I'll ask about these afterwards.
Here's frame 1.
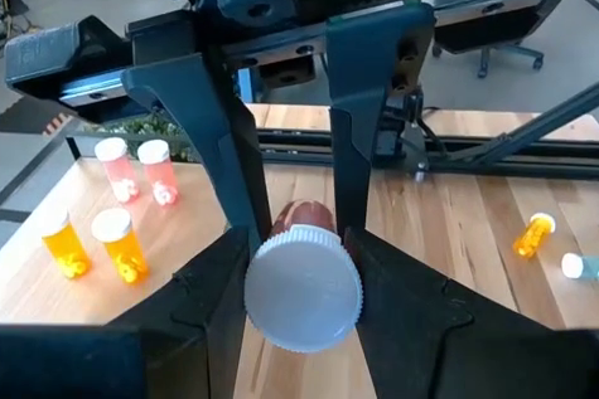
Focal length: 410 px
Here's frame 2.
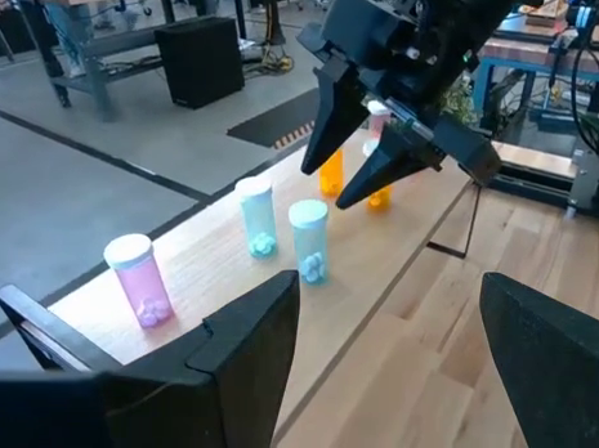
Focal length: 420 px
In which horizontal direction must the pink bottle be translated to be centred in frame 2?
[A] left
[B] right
[B]
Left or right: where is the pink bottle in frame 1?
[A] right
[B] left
[B]
